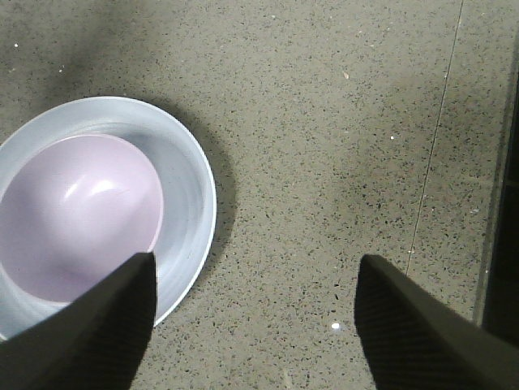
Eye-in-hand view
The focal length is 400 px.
the plate at pixel [179, 160] left or right of hand: Left.
